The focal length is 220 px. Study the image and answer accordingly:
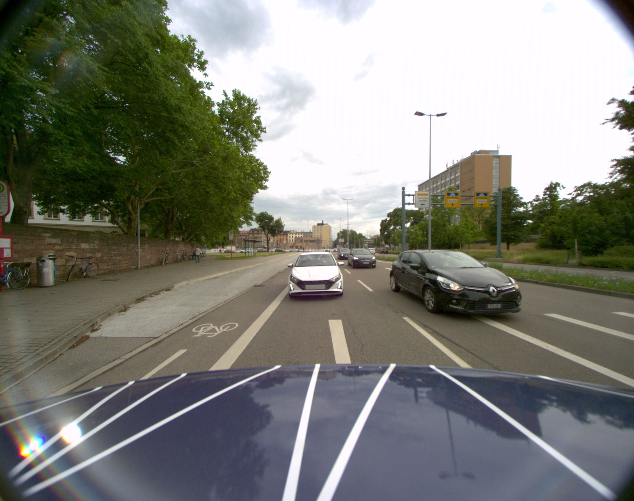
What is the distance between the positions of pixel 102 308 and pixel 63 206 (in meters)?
16.9

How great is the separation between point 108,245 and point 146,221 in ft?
20.5

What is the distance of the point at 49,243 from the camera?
29.4 ft

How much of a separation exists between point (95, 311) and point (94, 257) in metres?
7.71

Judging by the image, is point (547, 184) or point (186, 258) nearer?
point (186, 258)

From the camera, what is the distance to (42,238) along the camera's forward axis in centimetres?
870

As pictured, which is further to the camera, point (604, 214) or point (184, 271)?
point (604, 214)

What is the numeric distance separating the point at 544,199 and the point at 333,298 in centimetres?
4710

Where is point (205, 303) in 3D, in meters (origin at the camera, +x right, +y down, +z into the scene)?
(-3.66, 1.66, 7.24)

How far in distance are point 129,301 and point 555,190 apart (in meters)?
51.8

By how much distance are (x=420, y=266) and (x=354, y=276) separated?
24.5ft

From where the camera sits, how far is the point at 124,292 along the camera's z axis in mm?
8088

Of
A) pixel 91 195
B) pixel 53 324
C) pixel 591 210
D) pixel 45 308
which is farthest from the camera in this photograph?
pixel 591 210

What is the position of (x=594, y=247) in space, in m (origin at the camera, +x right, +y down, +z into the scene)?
(28.11, -0.55, 22.66)

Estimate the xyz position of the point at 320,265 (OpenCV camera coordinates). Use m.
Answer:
(0.08, 0.53, 9.75)

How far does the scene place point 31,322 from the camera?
4.90m

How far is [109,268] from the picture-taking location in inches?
481

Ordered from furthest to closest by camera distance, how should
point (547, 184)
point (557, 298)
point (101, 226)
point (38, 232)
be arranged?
point (101, 226) → point (547, 184) → point (38, 232) → point (557, 298)

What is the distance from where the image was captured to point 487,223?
131 feet

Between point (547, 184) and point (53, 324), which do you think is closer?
point (53, 324)

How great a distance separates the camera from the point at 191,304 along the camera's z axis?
23.8 ft

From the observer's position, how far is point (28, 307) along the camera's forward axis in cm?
593

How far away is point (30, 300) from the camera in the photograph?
669 cm
